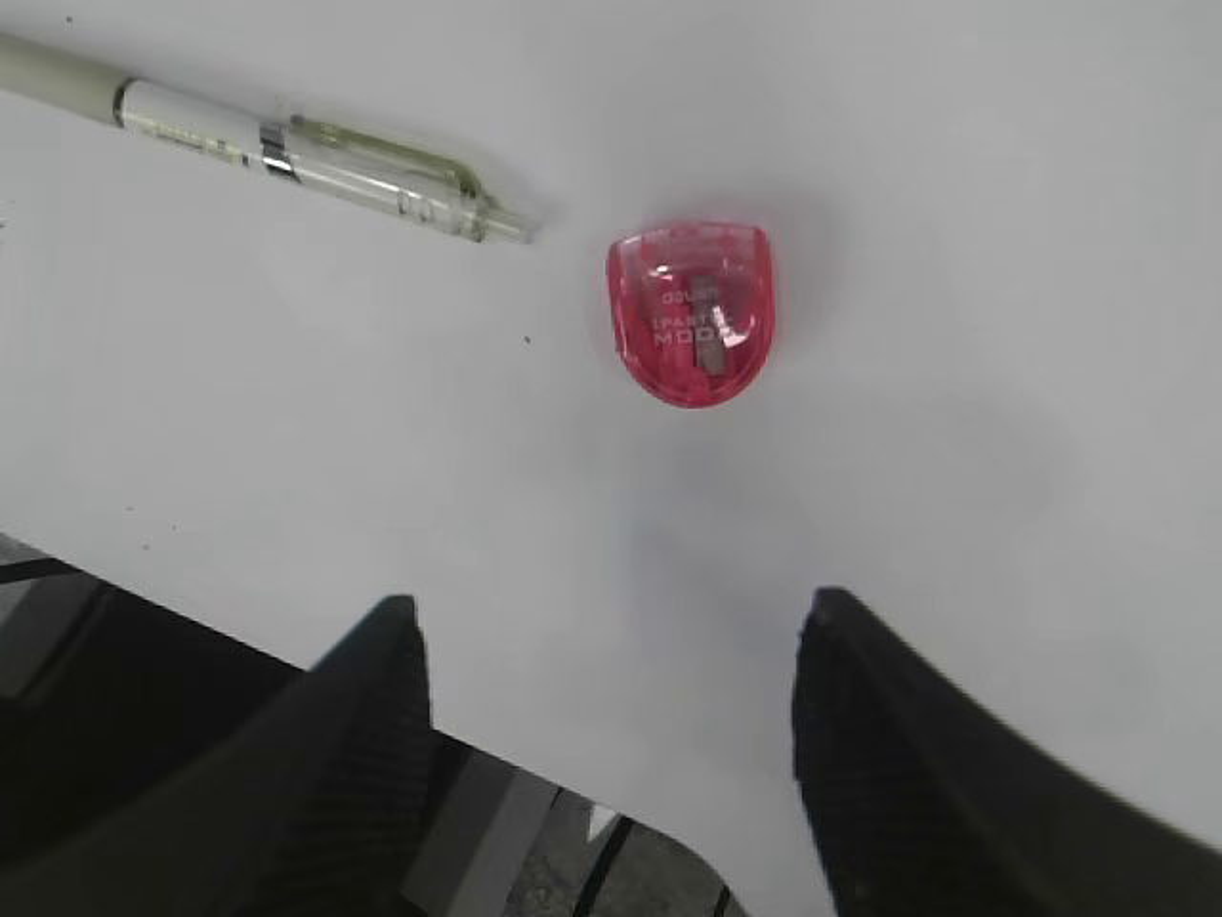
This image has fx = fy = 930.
camera to the red pencil sharpener distance pls
In centimetres, please. Format: JSON
Answer: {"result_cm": 20.8}
Any idea how wide the red pencil sharpener is in centimetres? Format: JSON
Answer: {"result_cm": 3.6}
